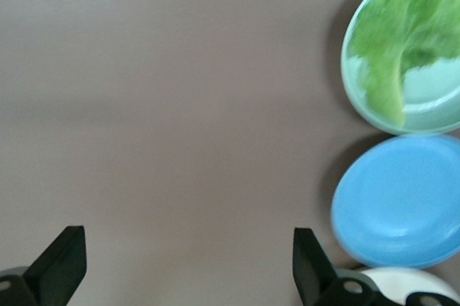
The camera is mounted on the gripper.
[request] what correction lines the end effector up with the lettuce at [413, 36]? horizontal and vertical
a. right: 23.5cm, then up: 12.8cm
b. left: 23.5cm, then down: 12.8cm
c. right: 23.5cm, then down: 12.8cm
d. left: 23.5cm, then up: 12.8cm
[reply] a
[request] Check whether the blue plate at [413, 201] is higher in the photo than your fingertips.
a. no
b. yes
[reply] b
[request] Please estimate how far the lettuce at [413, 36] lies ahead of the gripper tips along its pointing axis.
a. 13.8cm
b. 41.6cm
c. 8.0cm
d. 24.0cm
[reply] d
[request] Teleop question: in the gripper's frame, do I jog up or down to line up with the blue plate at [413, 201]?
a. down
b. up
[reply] a
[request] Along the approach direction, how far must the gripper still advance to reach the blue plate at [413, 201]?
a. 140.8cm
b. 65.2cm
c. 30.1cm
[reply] c
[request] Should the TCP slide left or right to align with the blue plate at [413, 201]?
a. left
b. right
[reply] b
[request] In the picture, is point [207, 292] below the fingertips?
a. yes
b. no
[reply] a
